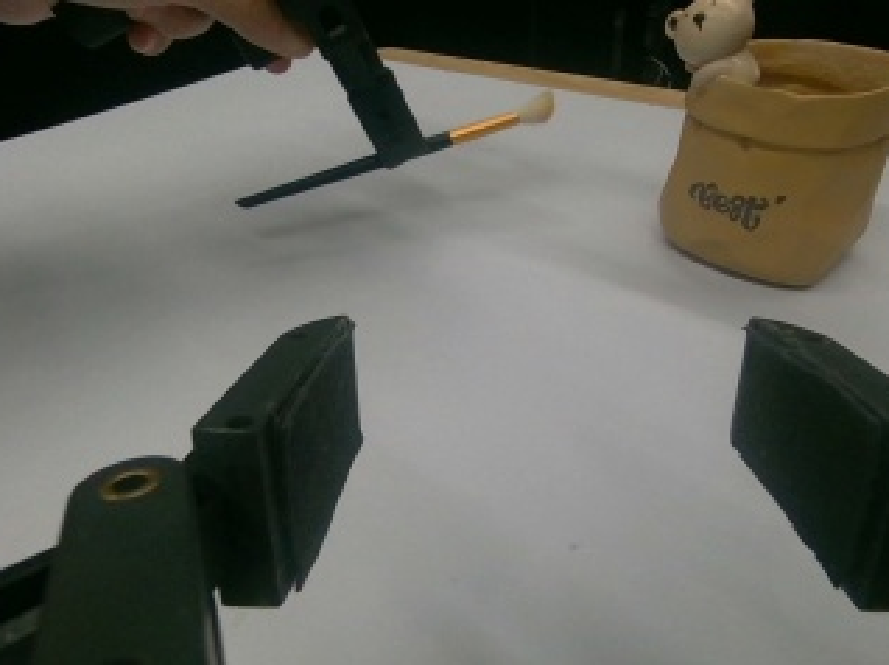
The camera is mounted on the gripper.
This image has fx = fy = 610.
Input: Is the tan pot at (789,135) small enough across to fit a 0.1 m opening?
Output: Yep
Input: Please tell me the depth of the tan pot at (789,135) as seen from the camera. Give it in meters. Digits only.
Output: 0.207
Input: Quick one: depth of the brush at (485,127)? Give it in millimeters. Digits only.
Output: 313
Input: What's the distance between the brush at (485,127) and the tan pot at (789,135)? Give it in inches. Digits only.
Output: 6.1
